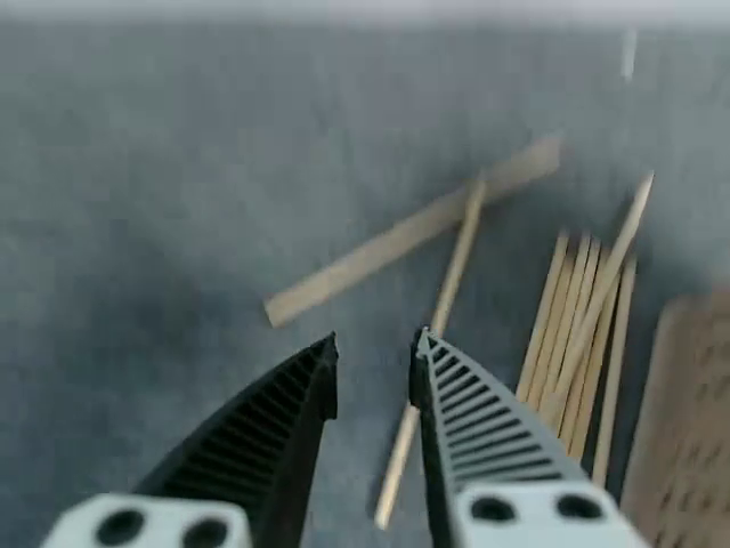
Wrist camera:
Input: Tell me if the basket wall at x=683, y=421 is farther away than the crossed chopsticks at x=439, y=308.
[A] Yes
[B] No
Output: [B] No
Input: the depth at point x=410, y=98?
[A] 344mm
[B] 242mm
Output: [A] 344mm
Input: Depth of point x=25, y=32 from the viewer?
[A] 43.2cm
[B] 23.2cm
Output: [A] 43.2cm
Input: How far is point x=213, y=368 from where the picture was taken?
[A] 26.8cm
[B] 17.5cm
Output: [A] 26.8cm
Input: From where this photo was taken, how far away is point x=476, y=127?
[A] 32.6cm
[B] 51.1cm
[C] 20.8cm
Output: [A] 32.6cm
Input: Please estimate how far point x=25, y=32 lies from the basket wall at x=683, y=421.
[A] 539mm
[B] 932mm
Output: [A] 539mm
